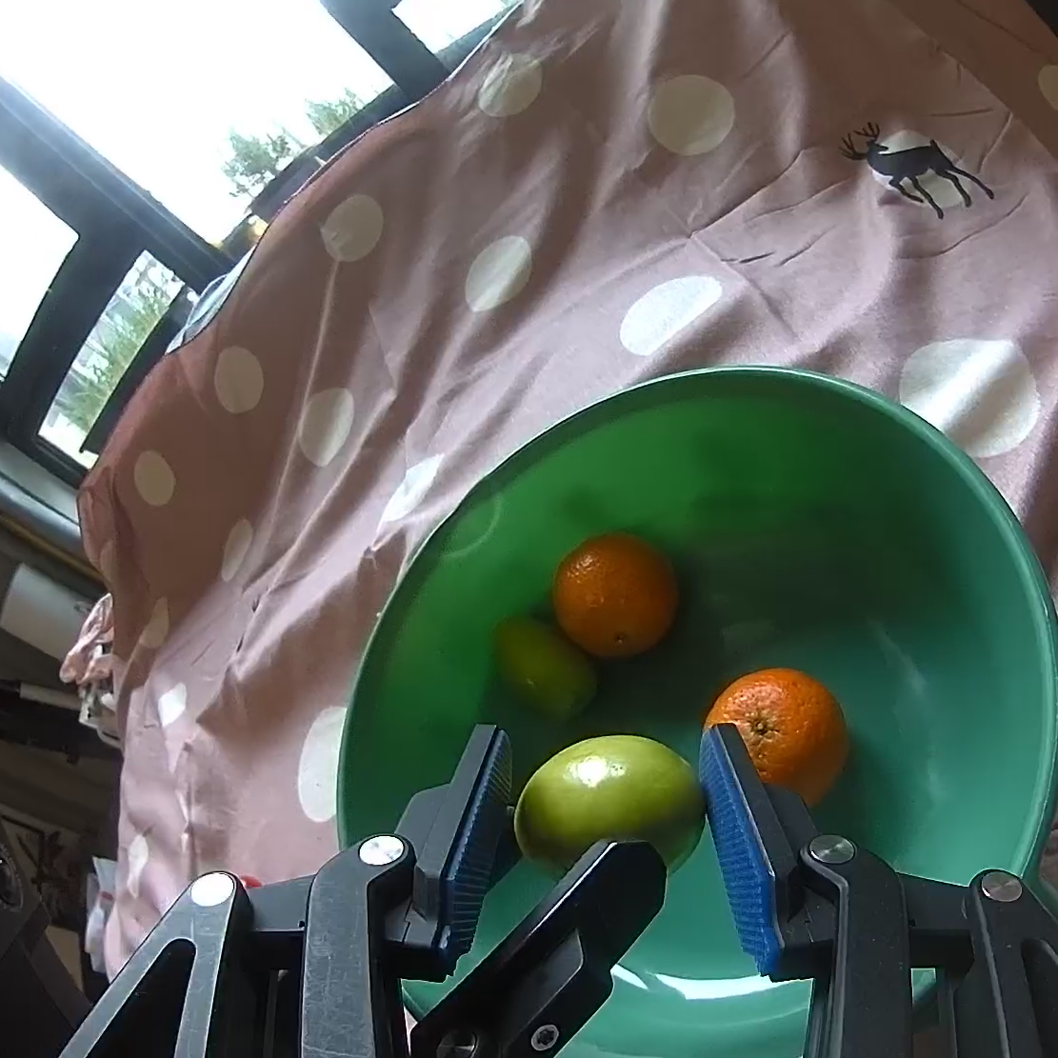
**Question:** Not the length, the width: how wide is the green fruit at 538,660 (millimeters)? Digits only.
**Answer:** 28

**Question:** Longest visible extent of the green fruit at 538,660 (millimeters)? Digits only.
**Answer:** 47

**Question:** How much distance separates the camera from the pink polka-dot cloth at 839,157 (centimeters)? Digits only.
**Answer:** 29.0

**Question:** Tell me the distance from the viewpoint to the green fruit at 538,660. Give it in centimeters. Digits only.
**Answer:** 21.6

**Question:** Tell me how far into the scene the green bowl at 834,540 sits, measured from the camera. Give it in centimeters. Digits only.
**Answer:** 18.9

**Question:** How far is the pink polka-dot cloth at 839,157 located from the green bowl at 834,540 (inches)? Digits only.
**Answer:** 11.8

